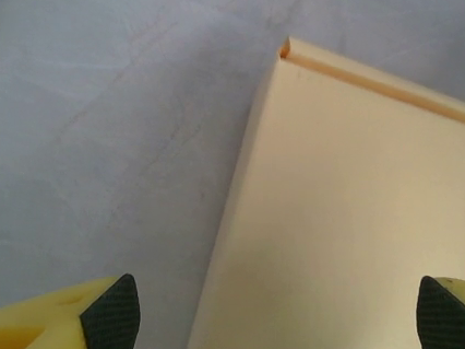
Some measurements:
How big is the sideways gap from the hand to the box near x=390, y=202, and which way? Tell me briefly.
Roughly 3.5cm right for the box near x=390, y=202.
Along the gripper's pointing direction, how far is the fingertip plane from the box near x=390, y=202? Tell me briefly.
Approximately 4.2cm.
